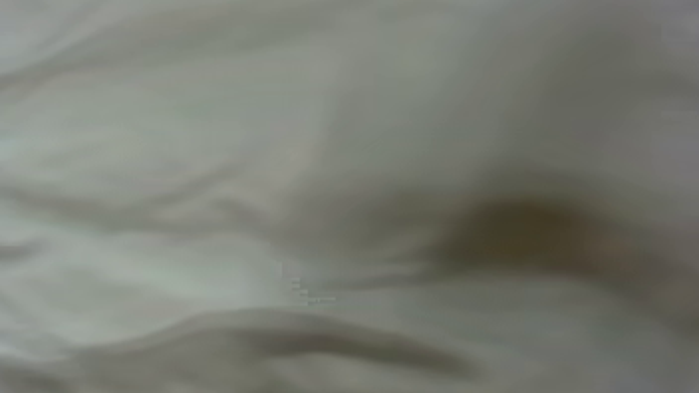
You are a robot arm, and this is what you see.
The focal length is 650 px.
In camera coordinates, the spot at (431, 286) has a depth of 0.249 m.
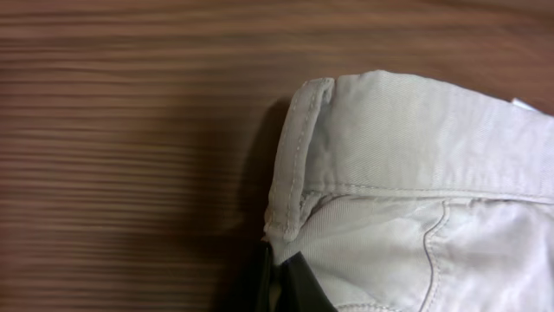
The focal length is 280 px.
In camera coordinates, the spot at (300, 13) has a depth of 0.134 m.
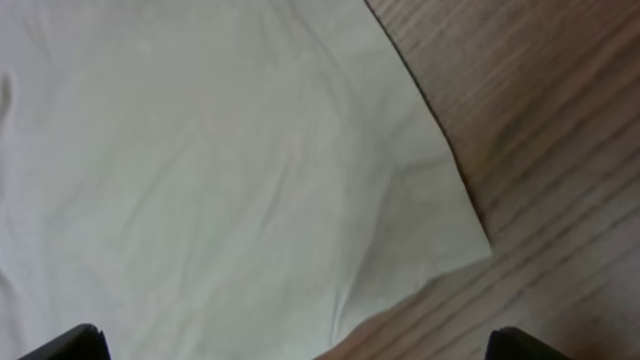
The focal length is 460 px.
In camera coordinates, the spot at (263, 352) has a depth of 0.269 m.
